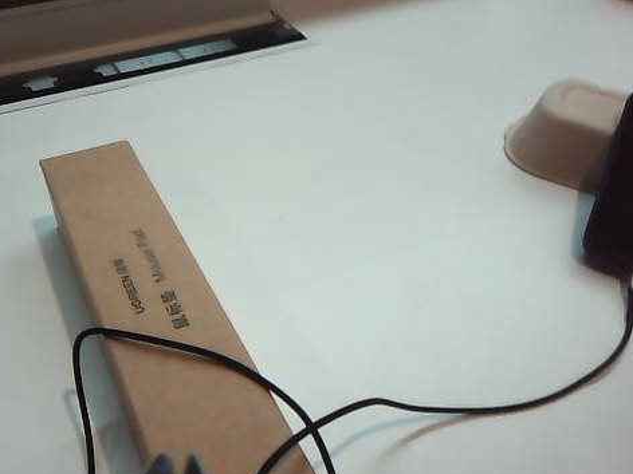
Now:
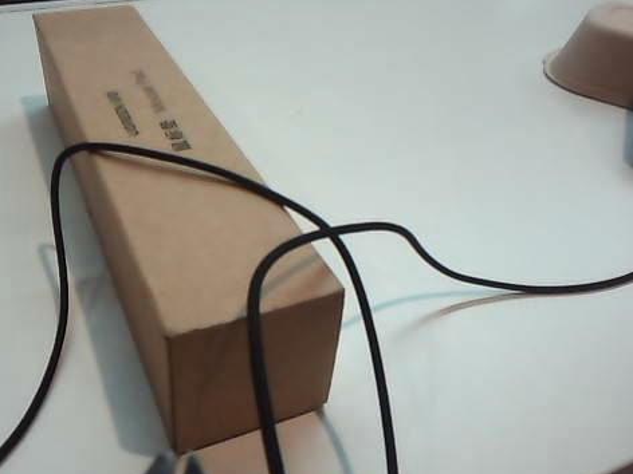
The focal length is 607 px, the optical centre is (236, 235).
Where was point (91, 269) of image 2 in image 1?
[111, 414]
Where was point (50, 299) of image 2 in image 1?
[77, 449]
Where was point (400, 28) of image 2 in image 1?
[372, 102]
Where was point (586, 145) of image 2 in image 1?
[538, 237]
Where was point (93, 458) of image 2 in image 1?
out of view
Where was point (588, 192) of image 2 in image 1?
[536, 293]
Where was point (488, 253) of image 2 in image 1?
[447, 370]
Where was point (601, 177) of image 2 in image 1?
[549, 274]
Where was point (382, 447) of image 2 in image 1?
out of view
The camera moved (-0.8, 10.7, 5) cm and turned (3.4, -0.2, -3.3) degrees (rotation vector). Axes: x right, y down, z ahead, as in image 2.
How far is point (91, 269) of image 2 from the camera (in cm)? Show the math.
Match in image 1: (111, 414)
Lens distortion: small
Corrected for the turn = (111, 414) rotated by (-3.4, 0.2, 3.3) degrees = (99, 446)
Parallax in y = 446 - 269 = 177 px
Pixels from centre = 446 - 235 = 211 px
Depth = (focal length * move down - pixels from centre * move ahead) / parallax = (607 * 10.7 - 211 * 5) / 177 = (6494.9 - 1055) / 177 = 5439.9 / 177 = 30.7 cm
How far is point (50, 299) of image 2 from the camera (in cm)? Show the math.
Match in image 1: (77, 449)
Lens distortion: small
Corrected for the turn = (77, 449) rotated by (-3.4, 0.2, 3.3) degrees = (62, 480)
Parallax in y = 480 - 299 = 181 px
Pixels from centre = 480 - 235 = 245 px
Depth = (focal length * move down - pixels from centre * move ahead) / parallax = (607 * 10.7 - 245 * 5) / 181 = (6494.9 - 1225) / 181 = 5269.9 / 181 = 29.1 cm
